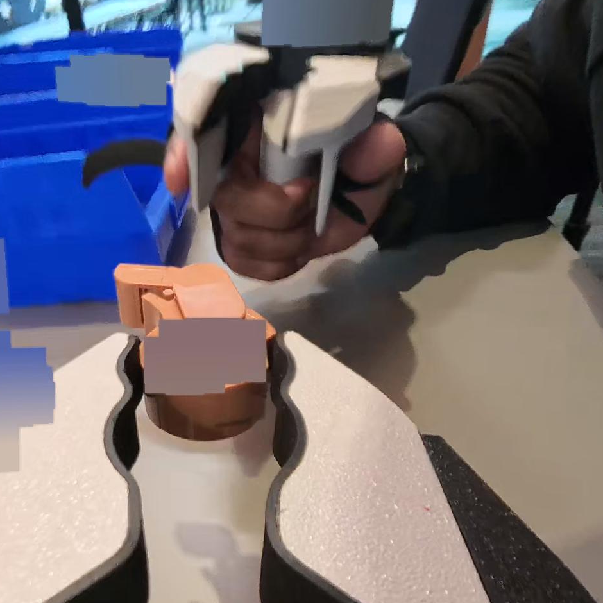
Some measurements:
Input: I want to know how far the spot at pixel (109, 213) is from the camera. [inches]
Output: 12.2in.
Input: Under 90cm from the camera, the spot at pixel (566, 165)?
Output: Yep.
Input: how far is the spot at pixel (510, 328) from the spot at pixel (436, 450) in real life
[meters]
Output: 0.247m.
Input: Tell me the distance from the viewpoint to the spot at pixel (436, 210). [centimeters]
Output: 39.0cm.
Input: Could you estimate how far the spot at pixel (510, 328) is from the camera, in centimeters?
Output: 32.2cm.
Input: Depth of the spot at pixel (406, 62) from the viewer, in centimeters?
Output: 24.2cm.
